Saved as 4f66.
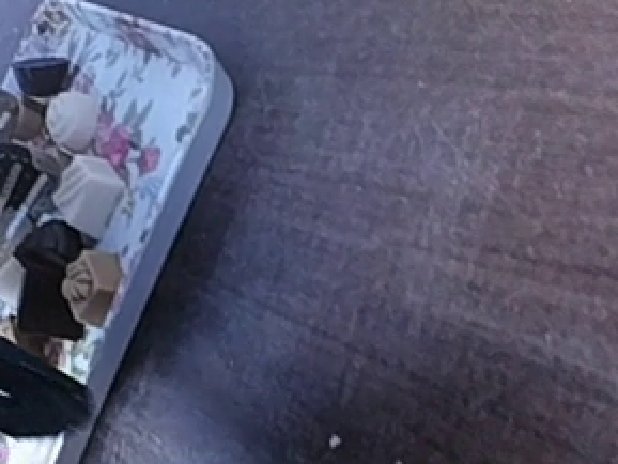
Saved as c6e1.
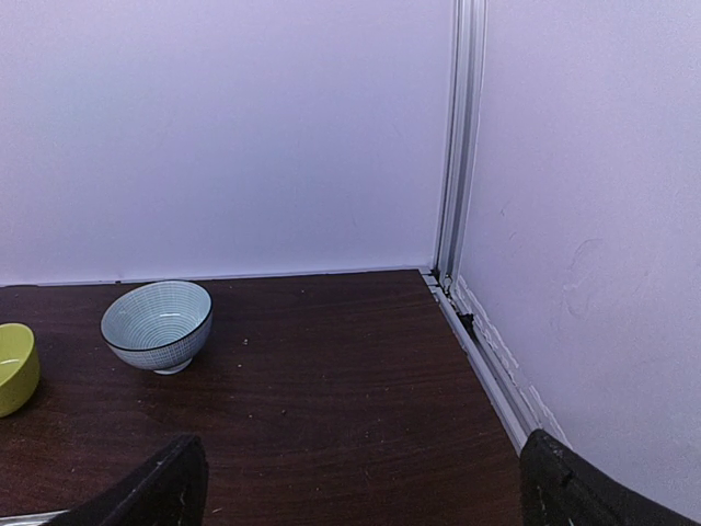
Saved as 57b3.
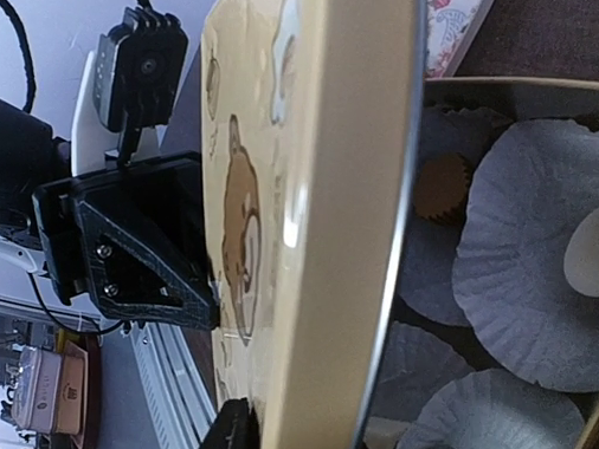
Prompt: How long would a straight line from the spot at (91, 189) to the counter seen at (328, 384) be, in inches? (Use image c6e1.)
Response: 16 inches

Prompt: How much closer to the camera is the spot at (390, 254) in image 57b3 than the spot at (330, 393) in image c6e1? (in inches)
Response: 10 inches

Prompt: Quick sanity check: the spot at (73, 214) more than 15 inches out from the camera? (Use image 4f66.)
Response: no

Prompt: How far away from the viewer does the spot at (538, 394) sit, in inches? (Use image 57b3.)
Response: 5 inches

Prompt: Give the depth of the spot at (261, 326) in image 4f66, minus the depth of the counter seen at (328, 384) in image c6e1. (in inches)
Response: -4 inches

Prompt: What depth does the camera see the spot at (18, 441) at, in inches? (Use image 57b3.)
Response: 104 inches

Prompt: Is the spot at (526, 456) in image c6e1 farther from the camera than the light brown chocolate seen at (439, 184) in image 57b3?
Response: no

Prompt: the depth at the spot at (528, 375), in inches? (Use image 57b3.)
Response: 5 inches

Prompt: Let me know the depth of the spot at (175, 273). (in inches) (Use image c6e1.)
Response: 19 inches

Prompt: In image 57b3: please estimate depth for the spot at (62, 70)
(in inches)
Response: 23 inches

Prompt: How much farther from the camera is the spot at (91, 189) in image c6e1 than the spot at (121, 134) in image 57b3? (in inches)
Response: 9 inches

